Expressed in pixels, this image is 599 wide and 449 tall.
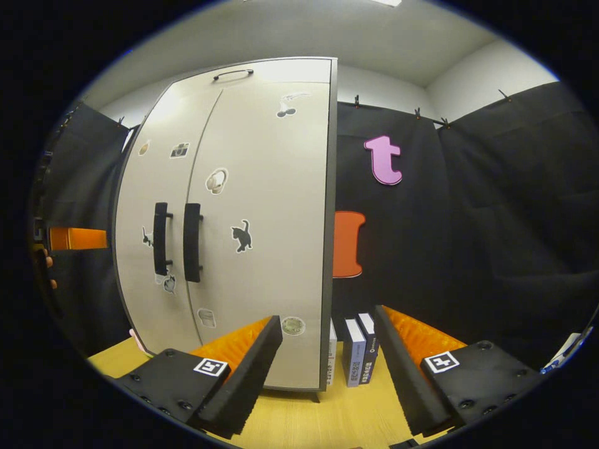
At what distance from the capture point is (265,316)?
1.086ft

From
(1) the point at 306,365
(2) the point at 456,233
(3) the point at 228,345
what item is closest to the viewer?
(3) the point at 228,345

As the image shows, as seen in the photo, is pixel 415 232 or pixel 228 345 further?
pixel 415 232

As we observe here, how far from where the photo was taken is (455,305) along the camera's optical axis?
67.1 cm

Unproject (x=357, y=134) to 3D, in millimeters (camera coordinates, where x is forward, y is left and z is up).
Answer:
(896, -286, 531)

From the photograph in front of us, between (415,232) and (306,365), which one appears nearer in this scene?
(306,365)

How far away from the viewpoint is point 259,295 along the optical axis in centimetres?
33.4

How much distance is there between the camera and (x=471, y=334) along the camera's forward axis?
0.516 metres

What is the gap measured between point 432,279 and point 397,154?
2.370ft

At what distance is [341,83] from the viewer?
3.866 ft

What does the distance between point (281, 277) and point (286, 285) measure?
1.9cm

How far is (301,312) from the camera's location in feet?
1.094

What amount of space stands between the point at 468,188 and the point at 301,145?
869mm

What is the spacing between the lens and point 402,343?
7.8cm

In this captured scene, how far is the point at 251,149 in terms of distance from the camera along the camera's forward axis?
14.10 inches

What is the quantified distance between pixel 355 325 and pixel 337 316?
0.310 m

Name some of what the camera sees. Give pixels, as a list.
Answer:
- tabletop [335, 421]

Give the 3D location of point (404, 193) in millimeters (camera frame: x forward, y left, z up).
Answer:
(824, -485, 168)
